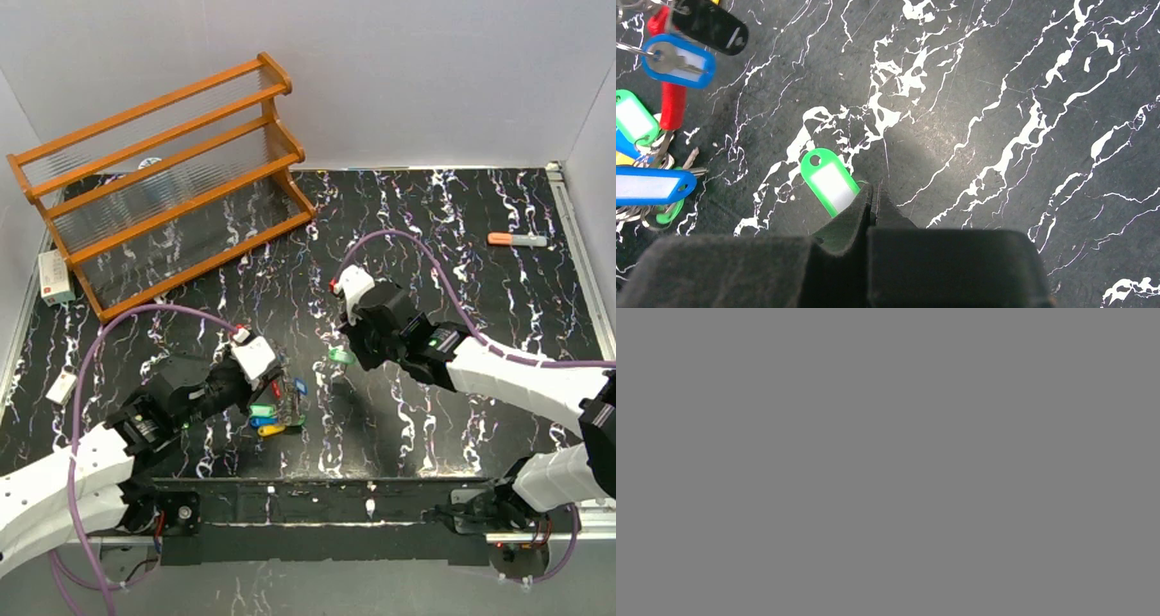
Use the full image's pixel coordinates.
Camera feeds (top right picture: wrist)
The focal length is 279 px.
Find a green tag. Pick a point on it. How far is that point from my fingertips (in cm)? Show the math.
Where the fingertips would meet: at (873, 189), depth: about 14.9 cm
Green tag: at (829, 182), depth: about 15.2 cm
Ahead = object depth - fingertip depth = 15.2 - 14.9 = 0.3 cm
Right of the fingertips: about -2.4 cm
Down from the fingertips: about -0.3 cm
Distance = sqrt(ahead^2 + right^2 + down^2) = sqrt(0.3^2 + (-2.4)^2 + (-0.3)^2) = 2.4 cm
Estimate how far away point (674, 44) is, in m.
0.142
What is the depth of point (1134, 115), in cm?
22.0
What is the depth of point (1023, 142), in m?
0.219
